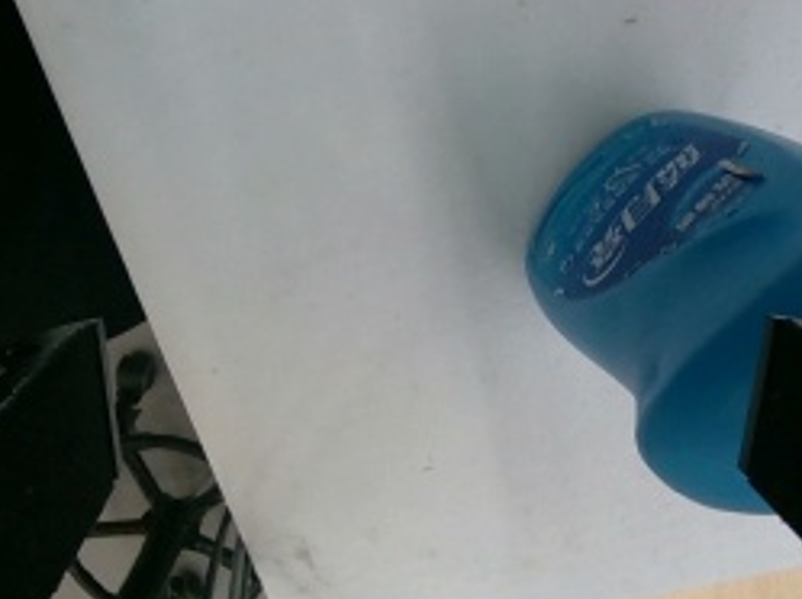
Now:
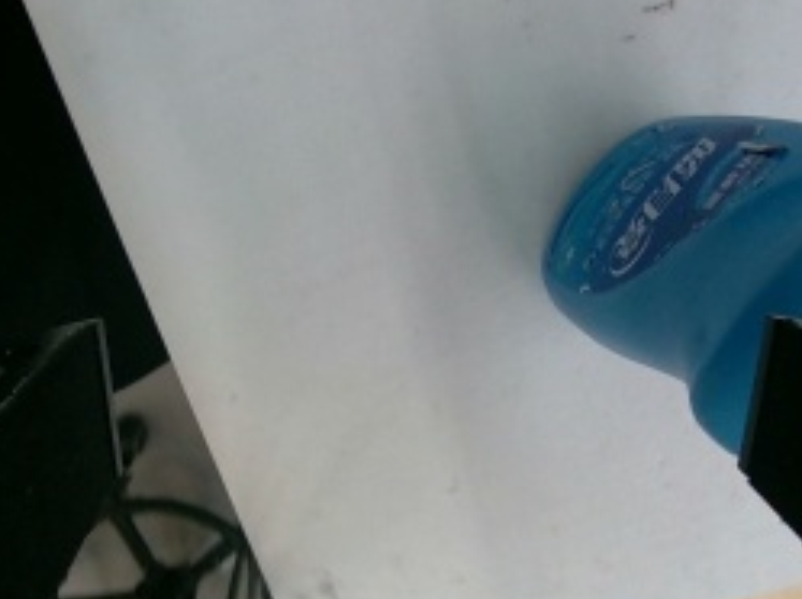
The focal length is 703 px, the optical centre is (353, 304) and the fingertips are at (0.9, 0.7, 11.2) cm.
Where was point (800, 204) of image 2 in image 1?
[766, 245]
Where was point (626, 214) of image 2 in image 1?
[606, 218]
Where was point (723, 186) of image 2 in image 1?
[698, 207]
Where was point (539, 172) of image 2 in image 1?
[529, 158]
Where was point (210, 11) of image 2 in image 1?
out of view
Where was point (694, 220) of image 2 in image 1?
[665, 241]
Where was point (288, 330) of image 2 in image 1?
[269, 308]
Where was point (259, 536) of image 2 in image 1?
[239, 504]
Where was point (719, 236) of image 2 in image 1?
[686, 265]
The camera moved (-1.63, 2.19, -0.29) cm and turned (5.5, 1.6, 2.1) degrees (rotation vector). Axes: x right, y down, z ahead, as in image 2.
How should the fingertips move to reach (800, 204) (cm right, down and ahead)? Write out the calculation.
Match in image 1: (766, 245)
Lens distortion: small
Without the rotation = (766, 245) rotated by (-5.5, -1.6, -2.1) degrees = (737, 299)
Disparity in y = 299 - 204 = 95 px
Pixels from centre = 299 - 304 = -5 px
Depth = (focal length * move down - pixels from centre * move ahead) / disparity = (703 * 2.19 - (-5) * (-0.29)) / 95 = (1539.57 - 1.45) / 95 = 1538.12 / 95 = 16.2 cm
Right of the camera = (x - centre x) * depth / focal length = (800 - 353) * 16.2 / 703 = 10.3 cm
Down from the camera = (y - centre y) * depth / focal length = (204 - 304) * 16.2 / 703 = -2.3 cm
From the fingertips = (right, down, depth) - fingertips = (10.3, -2.3, 16.2) - (0.9, 0.7, 11.2) = (9.4, -3.0, 5.0) cm
If I closed now, would that point be between the fingertips? no
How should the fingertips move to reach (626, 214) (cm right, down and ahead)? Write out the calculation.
Match in image 1: (606, 218)
Lens distortion: small
Without the rotation = (606, 218) rotated by (-5.5, -1.6, -2.1) degrees = (580, 278)
Disparity in y = 278 - 214 = 64 px
Pixels from centre = 278 - 304 = -26 px
Depth = (focal length * move down - pixels from centre * move ahead) / disparity = (703 * 2.19 - (-26) * (-0.29)) / 64 = (1539.57 - 7.54) / 64 = 1532.03 / 64 = 23.9 cm
Right of the camera = (x - centre x) * depth / focal length = (626 - 353) * 23.9 / 703 = 9.3 cm
Down from the camera = (y - centre y) * depth / focal length = (214 - 304) * 23.9 / 703 = -3.1 cm
From the fingertips = (right, down, depth) - fingertips = (9.3, -3.1, 23.9) - (0.9, 0.7, 11.2) = (8.4, -3.8, 12.7) cm
If I closed now, would that point be between the fingertips? no
